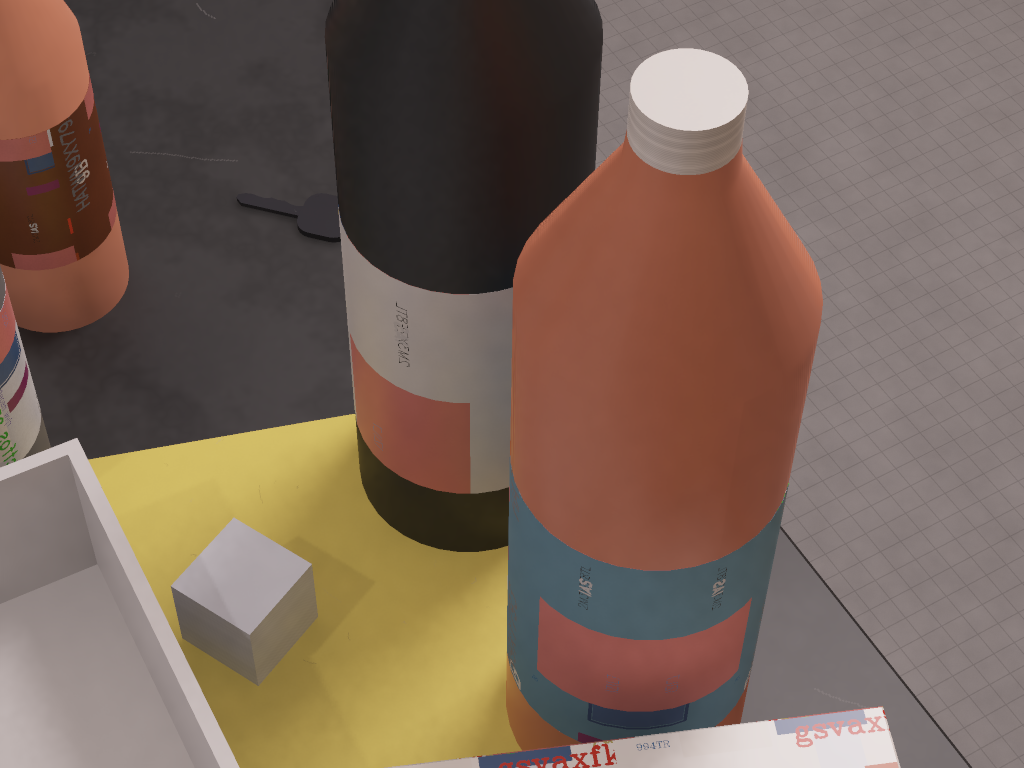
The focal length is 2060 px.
Weighing pixel (121, 599) against the key at (307, 215) for camera distance, the nearer is pixel (121, 599).
Measured point to point, the bottle at (653, 422) and the block at (245, 601) are 24.1 centimetres apart.
From the lens, the block at (245, 601) is about 74.9 centimetres away.
